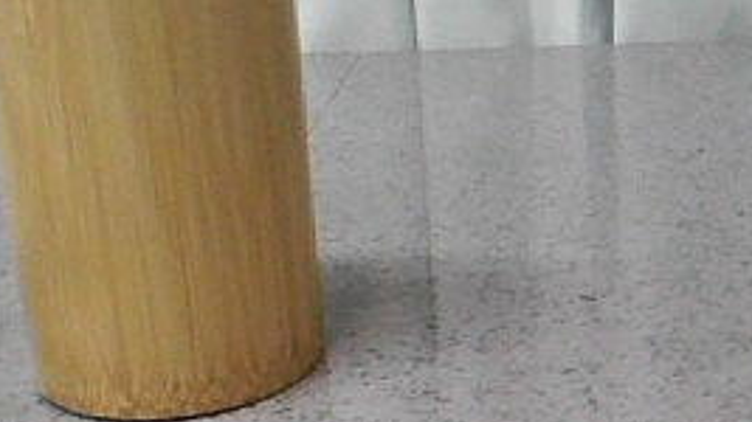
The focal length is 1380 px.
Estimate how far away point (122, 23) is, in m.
0.324
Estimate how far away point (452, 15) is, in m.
0.760
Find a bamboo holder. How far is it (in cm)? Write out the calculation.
Pixel: (136, 4)
Edge pixels: (4, 162), (304, 132)
Apparent size = √((304 − 4)² + (162 − 132)²) = 301 px
Physical size ≈ 7.5 cm
Distance from the camera = focal length × physical size / apparent size = 1380 × 7.5 / 301 = 34.4 cm
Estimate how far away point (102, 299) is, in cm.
35.1
